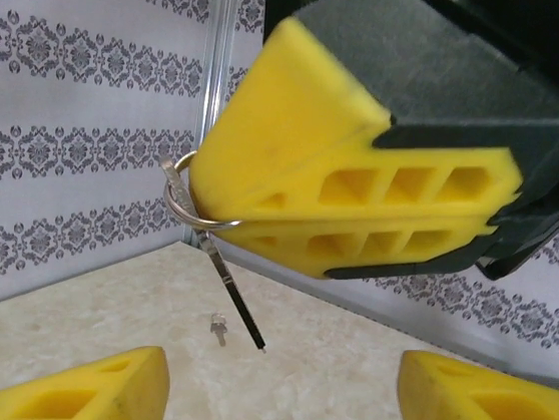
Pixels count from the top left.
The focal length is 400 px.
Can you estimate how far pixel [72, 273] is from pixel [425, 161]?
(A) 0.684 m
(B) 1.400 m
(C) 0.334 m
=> A
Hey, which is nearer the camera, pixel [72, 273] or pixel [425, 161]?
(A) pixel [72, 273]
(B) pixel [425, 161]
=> B
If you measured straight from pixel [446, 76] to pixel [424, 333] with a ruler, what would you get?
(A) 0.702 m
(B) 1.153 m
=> A
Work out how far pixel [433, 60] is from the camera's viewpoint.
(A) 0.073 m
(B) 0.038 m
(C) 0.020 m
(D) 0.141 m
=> A
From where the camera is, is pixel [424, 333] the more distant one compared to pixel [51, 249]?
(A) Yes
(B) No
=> A
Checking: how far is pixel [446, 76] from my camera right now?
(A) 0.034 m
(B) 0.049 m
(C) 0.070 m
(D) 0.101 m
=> C
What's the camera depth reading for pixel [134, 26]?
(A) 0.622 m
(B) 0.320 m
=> A
